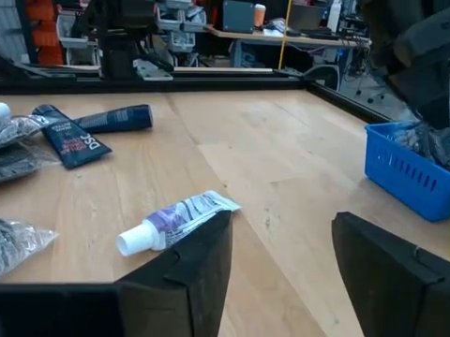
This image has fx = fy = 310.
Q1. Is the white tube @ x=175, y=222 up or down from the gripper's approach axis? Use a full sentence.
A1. In the tool frame, the vertical direction toward the white tube @ x=175, y=222 is down.

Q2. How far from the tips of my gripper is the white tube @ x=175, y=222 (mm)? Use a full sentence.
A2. The Euclidean distance from the gripper fingertips to the white tube @ x=175, y=222 is 129 mm.

